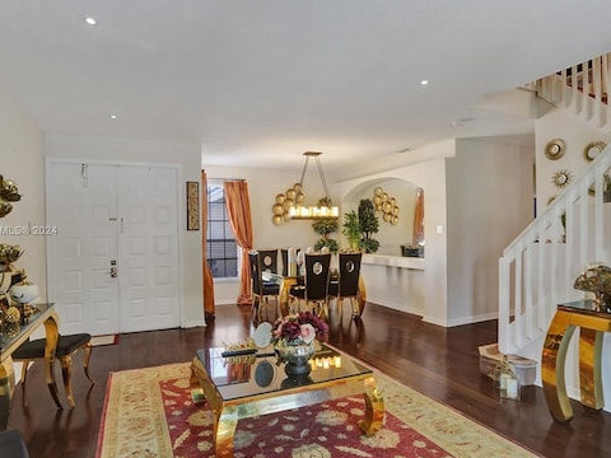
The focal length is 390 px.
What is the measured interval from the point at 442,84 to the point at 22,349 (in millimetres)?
4072

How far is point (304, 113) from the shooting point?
4.21m

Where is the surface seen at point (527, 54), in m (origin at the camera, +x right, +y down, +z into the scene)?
(1.67, -1.32, 2.93)

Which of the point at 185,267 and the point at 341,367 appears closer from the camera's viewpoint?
the point at 341,367

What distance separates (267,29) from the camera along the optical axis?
2.48 m

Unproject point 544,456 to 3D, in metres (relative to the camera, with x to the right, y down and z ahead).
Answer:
(1.42, 1.35, 2.30)

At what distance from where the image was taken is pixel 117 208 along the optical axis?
5.23 metres

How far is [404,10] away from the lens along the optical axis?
230cm

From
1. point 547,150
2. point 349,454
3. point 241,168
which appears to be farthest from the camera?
point 241,168

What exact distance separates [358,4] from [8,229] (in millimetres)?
3568

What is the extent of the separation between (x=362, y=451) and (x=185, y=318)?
147 inches

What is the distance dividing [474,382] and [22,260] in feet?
15.0

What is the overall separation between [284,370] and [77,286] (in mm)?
3750

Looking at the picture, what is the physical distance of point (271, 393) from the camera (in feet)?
7.42

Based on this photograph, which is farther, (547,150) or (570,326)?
(547,150)

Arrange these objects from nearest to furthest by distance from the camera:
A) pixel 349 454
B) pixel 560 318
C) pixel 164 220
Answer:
1. pixel 349 454
2. pixel 560 318
3. pixel 164 220

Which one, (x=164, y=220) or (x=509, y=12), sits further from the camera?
(x=164, y=220)

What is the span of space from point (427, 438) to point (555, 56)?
2.94 m

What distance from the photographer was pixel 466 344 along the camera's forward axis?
462 cm

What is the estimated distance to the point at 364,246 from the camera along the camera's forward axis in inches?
292

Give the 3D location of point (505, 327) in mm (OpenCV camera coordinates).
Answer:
(1830, 901, 3542)

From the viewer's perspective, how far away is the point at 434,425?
8.71ft

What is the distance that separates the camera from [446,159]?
556 centimetres
